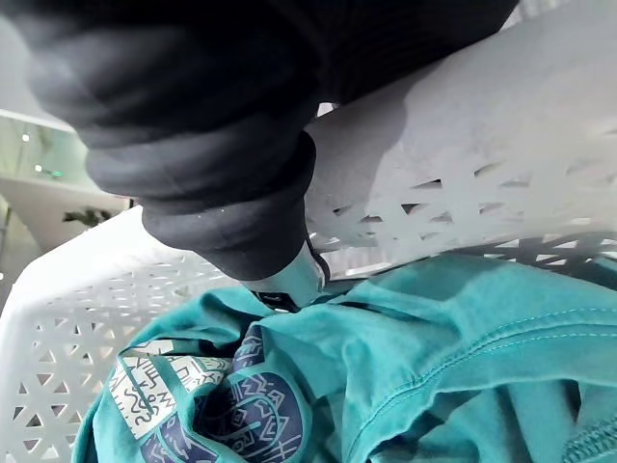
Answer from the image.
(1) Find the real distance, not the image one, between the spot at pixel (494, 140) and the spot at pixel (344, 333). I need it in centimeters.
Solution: About 9.7 cm.
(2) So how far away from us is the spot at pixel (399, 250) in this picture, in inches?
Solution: I'd estimate 4.7 in.
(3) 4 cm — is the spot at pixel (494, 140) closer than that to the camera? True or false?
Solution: false
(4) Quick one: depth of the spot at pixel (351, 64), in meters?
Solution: Looks like 0.063 m.
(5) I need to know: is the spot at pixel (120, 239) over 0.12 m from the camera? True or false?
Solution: true
